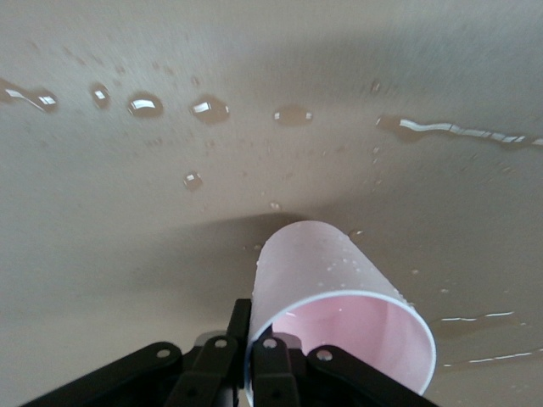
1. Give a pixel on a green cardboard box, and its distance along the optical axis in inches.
no green cardboard box visible
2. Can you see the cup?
yes
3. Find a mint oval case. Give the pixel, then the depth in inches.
no mint oval case visible
